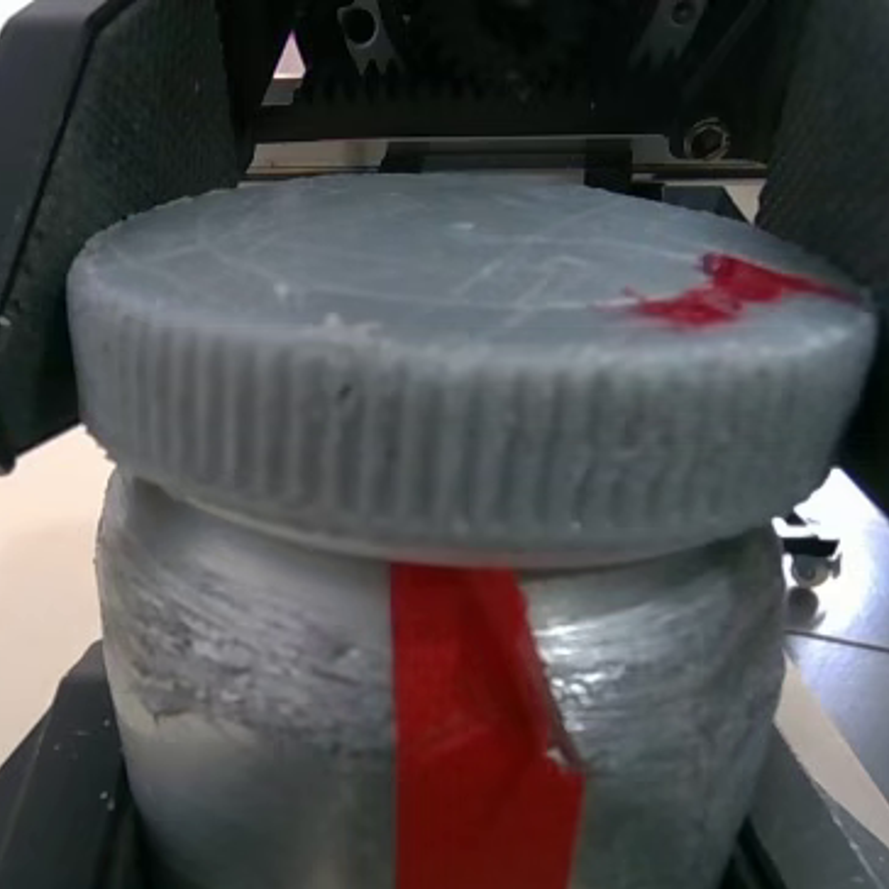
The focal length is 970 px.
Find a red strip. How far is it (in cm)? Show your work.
Position in the image: (489, 782)
Edge pixels: (400, 869), (571, 871)
Size in pixels = sqrt((571 - 400)^2 + (871 - 869)^2) = 171 px
Actual size ≈ 1.0 cm
Depth = focal length * actual size / size in pixels = 970 * 1.0 / 171 = 5.7 cm
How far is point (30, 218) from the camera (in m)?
0.059
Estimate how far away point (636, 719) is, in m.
0.056
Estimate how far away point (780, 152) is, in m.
0.074
